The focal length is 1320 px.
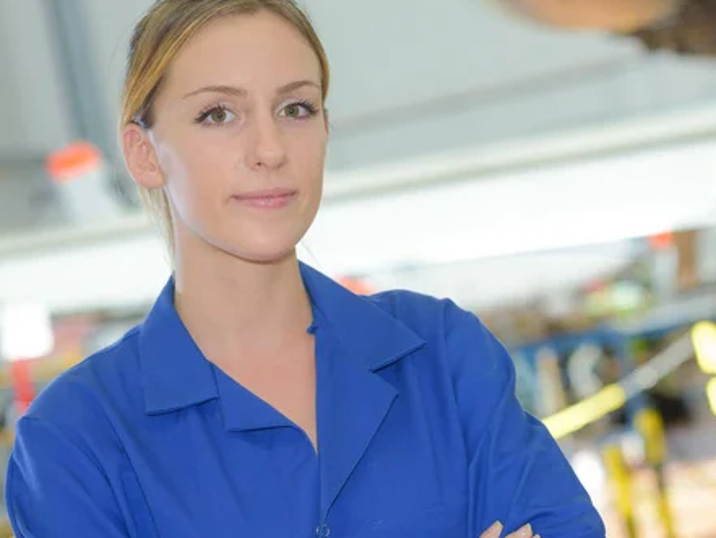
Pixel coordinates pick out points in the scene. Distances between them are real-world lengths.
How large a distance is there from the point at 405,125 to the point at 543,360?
1.72 m

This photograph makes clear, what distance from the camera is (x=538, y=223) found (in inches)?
170

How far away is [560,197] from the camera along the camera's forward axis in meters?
4.33

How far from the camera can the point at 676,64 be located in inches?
290

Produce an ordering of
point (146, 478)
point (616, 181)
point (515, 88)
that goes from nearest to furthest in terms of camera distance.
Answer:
1. point (146, 478)
2. point (616, 181)
3. point (515, 88)

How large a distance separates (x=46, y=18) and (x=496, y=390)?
9571 mm

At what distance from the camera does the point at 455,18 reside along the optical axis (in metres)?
7.50

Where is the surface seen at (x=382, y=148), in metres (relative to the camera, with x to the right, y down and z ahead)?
(0.15, -0.75, 8.21)

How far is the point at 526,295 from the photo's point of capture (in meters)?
8.21

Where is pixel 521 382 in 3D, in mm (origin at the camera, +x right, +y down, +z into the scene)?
(867, 601, 6977)

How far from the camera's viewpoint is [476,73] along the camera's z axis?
303 inches

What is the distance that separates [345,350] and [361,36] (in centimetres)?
708

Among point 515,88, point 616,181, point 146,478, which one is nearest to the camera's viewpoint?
point 146,478

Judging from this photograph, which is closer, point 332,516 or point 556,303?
point 332,516

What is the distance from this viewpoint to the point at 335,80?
26.0 feet

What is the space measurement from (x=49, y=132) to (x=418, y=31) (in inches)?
156

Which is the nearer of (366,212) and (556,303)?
(366,212)

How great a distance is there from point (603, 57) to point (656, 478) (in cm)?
450

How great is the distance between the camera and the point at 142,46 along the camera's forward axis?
94cm

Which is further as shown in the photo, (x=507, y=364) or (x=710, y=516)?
(x=710, y=516)

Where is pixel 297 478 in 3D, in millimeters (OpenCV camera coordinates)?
(-42, 145, 918)

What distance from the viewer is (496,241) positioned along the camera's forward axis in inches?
170

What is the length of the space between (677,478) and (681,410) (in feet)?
5.08
